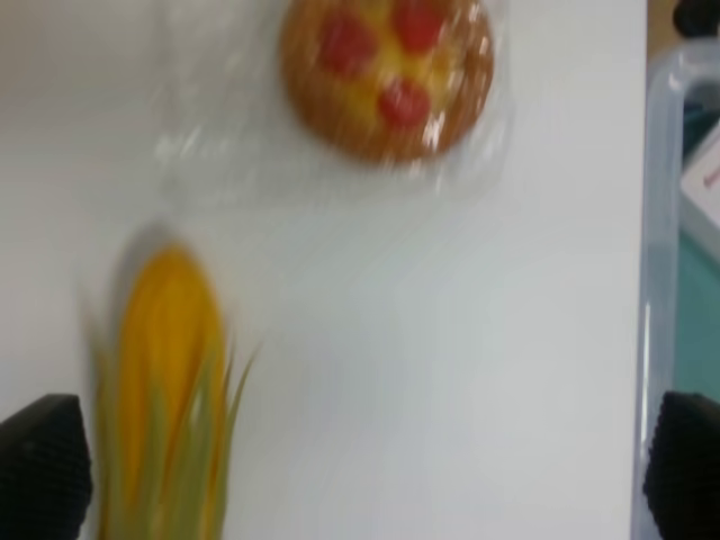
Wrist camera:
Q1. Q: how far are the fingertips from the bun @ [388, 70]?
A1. 15.3 centimetres

